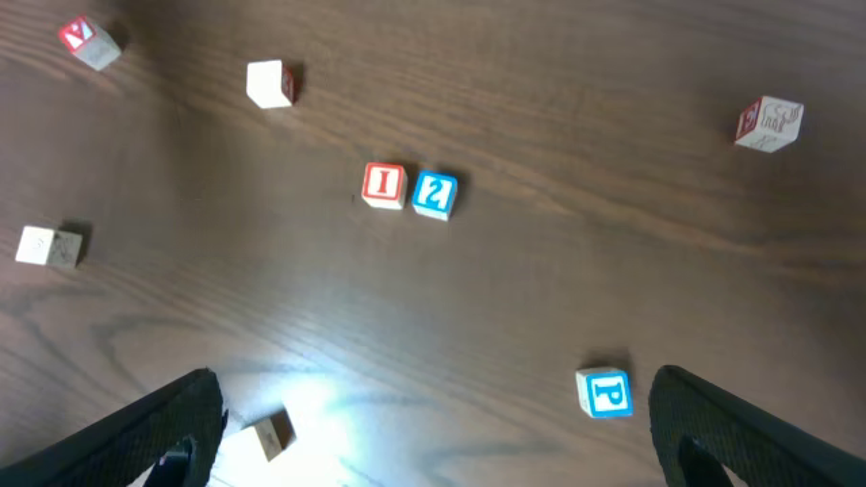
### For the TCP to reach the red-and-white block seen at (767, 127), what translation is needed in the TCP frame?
right 10.2 inches, up 0.5 inches, forward 10.7 inches

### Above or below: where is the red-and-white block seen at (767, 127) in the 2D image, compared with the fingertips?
above

